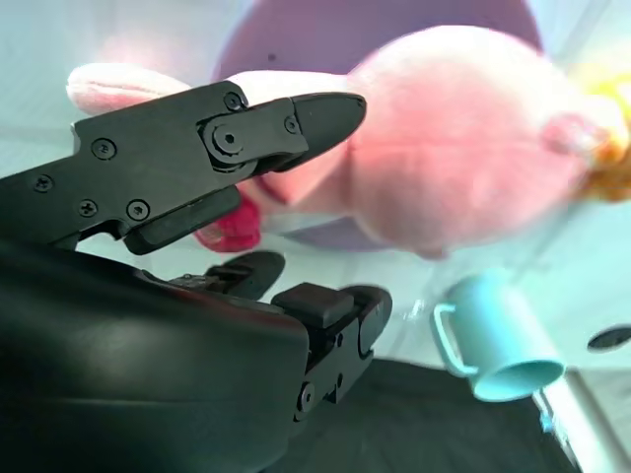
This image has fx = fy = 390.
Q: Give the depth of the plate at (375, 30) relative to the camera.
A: approximately 21.1 cm
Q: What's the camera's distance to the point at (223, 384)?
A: approximately 6.9 cm
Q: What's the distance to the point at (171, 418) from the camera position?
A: approximately 6.2 cm
